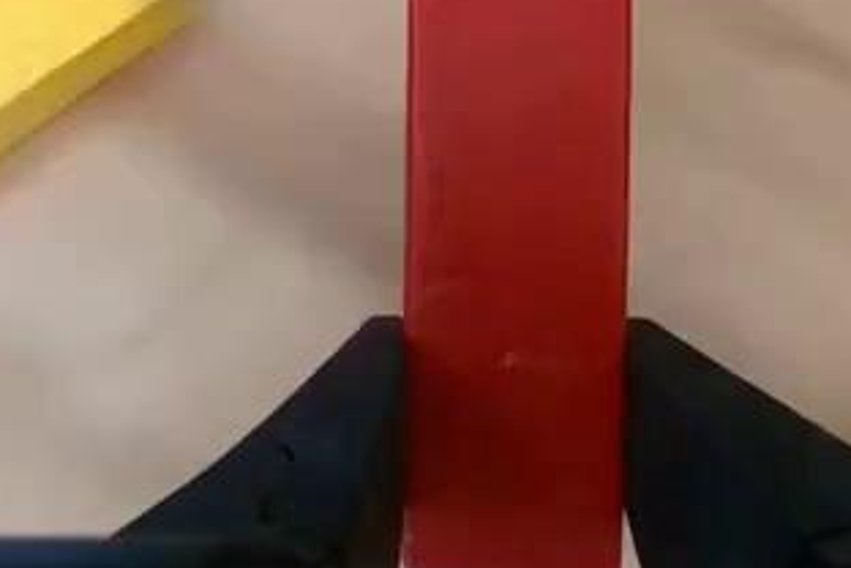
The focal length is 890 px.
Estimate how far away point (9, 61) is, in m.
0.138
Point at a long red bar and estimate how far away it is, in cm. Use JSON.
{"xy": [519, 211], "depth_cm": 9.1}
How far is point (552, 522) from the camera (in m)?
0.090
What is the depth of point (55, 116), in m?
0.151
